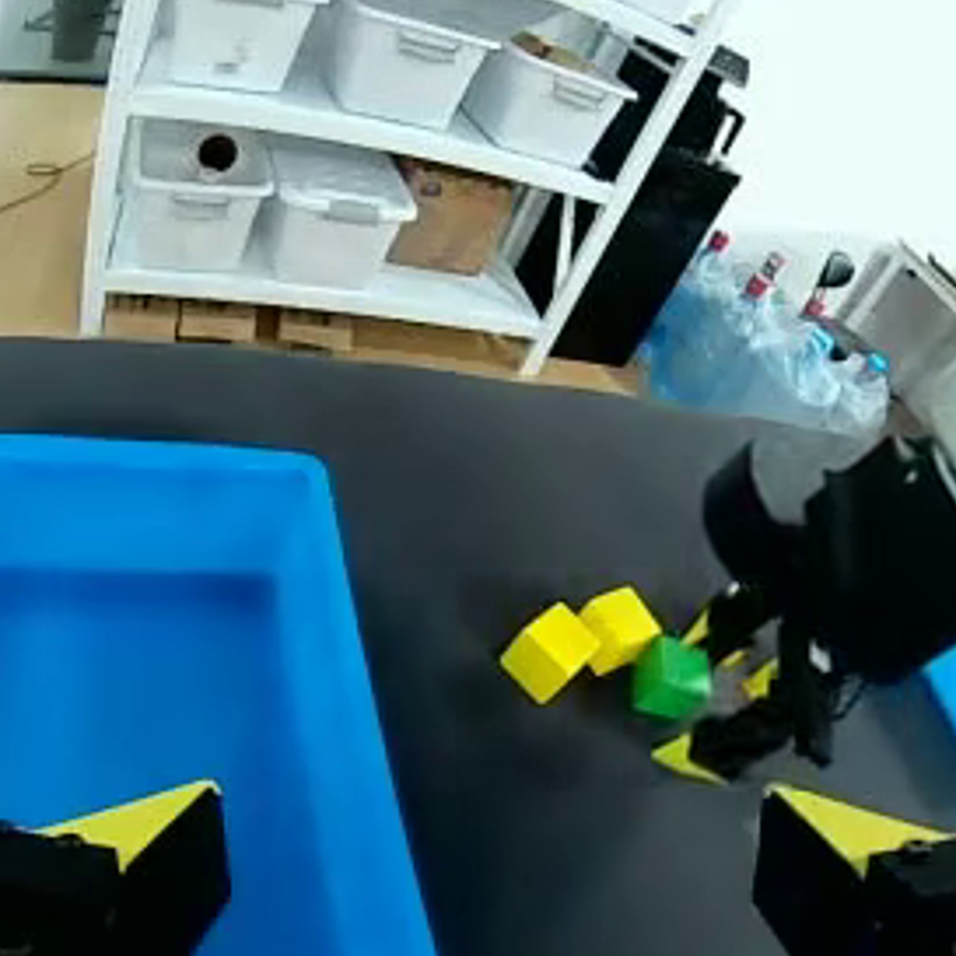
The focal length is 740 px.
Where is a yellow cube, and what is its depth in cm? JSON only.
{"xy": [551, 649], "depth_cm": 33.1}
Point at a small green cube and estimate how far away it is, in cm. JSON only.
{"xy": [670, 670], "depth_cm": 35.5}
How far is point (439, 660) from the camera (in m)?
0.34
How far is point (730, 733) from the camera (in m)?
0.30
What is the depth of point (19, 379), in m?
0.34
